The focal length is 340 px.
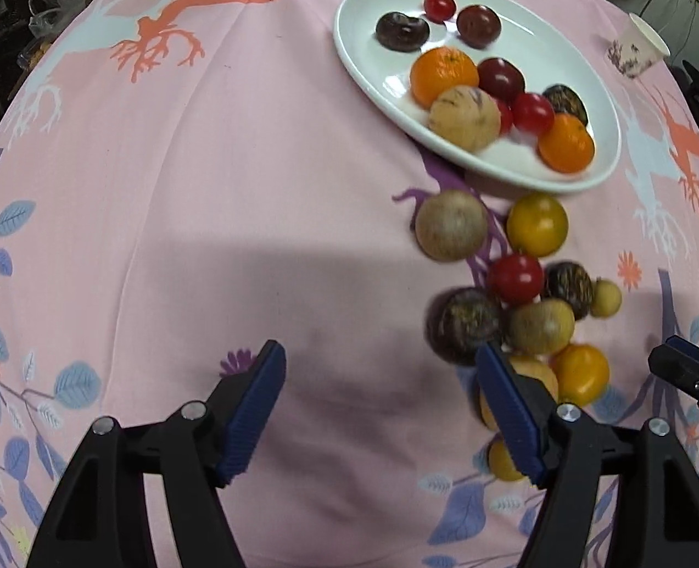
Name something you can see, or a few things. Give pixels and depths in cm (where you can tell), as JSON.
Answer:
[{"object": "paper cup", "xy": [637, 47]}, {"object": "white plate", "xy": [363, 57], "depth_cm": 20.2}]

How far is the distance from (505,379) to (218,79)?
0.245m

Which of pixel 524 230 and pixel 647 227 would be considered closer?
pixel 524 230

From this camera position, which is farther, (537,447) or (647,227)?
(647,227)

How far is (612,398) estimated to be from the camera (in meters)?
0.180

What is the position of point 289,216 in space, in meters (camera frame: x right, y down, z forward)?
(-0.033, -0.037, 0.182)

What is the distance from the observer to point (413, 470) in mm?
160

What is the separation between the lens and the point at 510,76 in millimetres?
179

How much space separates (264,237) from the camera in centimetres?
17.8

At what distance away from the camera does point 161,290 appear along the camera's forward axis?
16.3cm

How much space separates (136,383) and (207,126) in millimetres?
159

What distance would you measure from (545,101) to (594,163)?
7.0 centimetres

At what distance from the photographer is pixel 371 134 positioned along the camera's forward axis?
7.83 inches

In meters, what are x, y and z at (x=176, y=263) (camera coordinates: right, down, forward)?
(-0.095, -0.010, 0.168)

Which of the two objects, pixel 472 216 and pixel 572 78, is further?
pixel 572 78

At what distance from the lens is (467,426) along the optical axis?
16.9 cm

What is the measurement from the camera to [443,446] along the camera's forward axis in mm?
165

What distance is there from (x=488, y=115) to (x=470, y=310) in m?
0.108
